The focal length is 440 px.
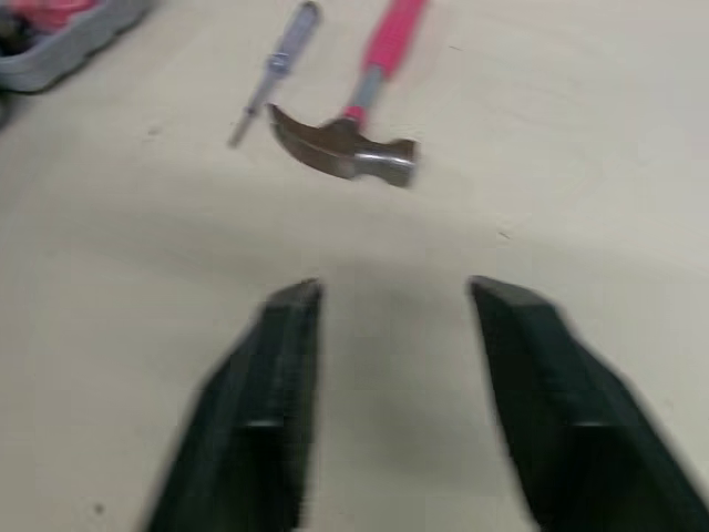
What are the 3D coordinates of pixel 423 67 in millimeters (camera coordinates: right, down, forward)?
(39, -111, 244)

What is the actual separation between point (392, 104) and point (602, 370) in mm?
188

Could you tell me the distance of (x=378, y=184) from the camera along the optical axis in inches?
7.65

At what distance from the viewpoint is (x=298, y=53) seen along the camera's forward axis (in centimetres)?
24.9

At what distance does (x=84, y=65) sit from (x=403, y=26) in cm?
18.2

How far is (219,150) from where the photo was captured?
0.674 feet

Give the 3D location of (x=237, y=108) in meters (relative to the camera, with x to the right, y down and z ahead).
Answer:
(-0.060, -0.080, 0.223)

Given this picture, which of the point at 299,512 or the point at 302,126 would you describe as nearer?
the point at 299,512

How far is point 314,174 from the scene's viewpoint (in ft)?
0.648

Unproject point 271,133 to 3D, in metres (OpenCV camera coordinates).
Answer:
(-0.040, -0.064, 0.213)

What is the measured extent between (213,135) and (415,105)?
104 mm

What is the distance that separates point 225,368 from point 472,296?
0.055 metres

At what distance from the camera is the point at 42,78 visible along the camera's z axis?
8.50 inches

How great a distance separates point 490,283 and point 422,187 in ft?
0.343

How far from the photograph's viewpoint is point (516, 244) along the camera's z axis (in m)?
0.173

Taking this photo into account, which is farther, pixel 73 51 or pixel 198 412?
pixel 73 51

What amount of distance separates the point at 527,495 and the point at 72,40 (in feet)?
0.922

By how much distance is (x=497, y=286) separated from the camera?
9.3 centimetres

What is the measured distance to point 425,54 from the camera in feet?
0.822

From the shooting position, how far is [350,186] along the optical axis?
193 mm
